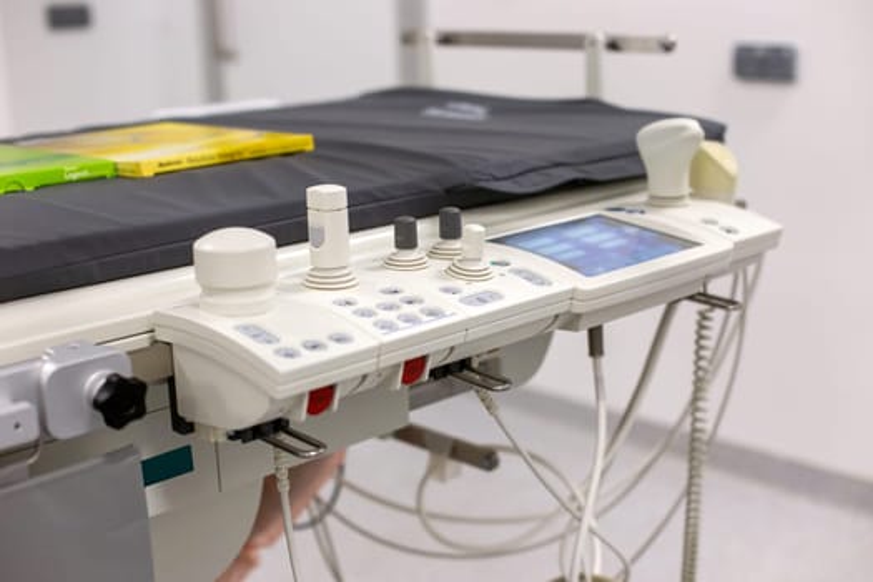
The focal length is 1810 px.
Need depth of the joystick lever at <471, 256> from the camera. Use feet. 6.1 feet
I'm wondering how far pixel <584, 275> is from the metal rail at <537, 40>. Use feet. 3.1 feet
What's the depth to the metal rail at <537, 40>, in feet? 9.1 feet
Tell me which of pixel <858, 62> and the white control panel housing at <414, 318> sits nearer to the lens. The white control panel housing at <414, 318>
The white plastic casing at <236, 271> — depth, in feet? 5.5 feet
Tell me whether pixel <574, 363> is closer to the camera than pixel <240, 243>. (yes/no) No
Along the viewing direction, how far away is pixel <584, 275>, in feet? 6.3 feet
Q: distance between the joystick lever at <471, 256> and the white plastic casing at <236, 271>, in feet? 0.9 feet
